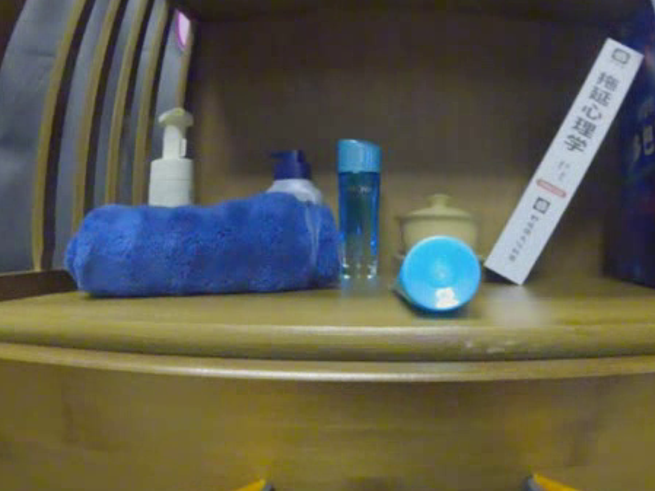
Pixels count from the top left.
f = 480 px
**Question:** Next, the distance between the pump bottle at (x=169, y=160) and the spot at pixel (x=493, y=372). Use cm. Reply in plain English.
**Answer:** Approximately 38.5 cm.

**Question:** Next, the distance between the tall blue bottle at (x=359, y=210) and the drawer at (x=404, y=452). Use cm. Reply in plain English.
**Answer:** Approximately 31.5 cm.

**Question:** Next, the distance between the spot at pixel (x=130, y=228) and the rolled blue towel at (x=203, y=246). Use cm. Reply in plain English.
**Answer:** Approximately 4.6 cm.

